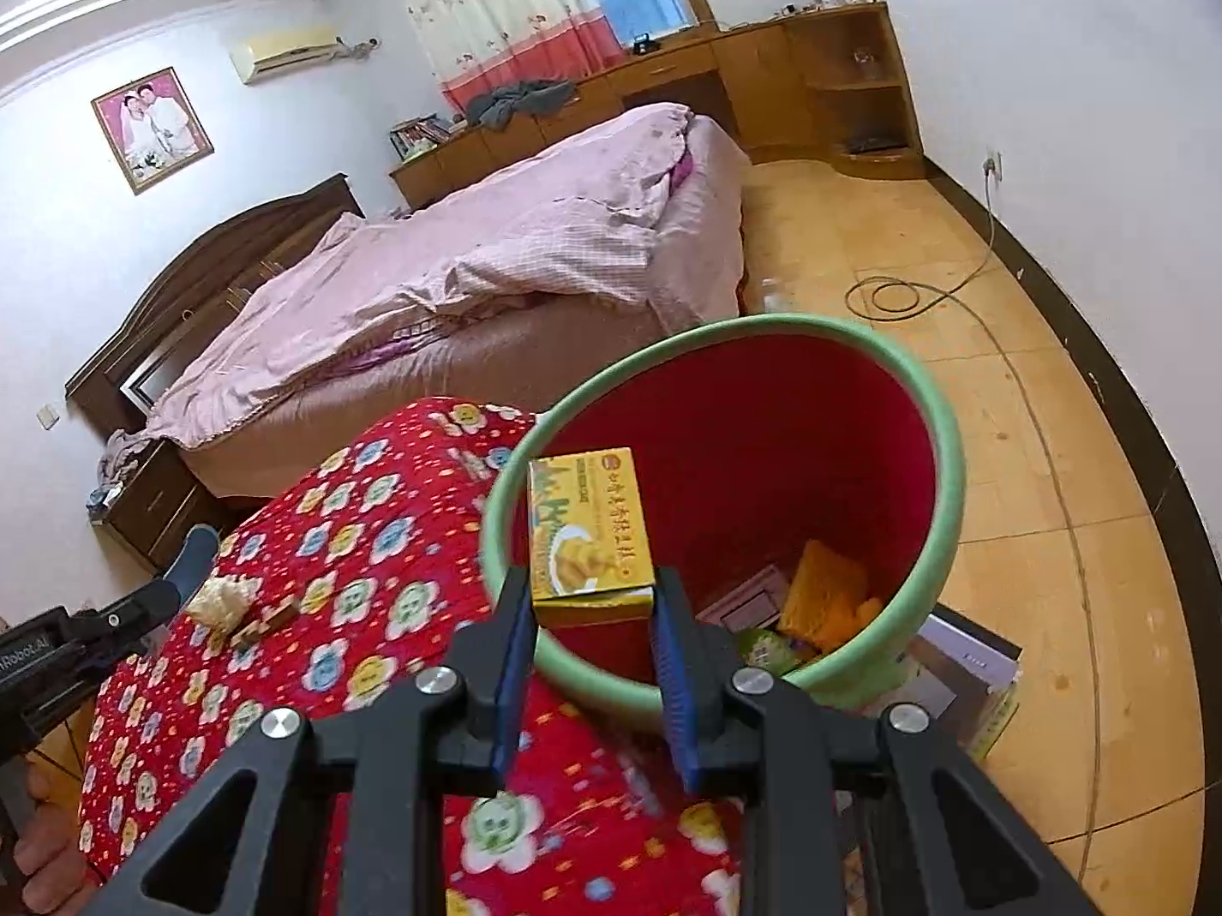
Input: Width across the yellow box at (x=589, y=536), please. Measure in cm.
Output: Around 2.6cm
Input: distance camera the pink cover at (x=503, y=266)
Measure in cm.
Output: Around 79.5cm
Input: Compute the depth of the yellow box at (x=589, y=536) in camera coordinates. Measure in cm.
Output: Around 11.9cm
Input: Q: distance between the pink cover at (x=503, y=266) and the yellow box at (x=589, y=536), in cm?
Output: Around 75.7cm
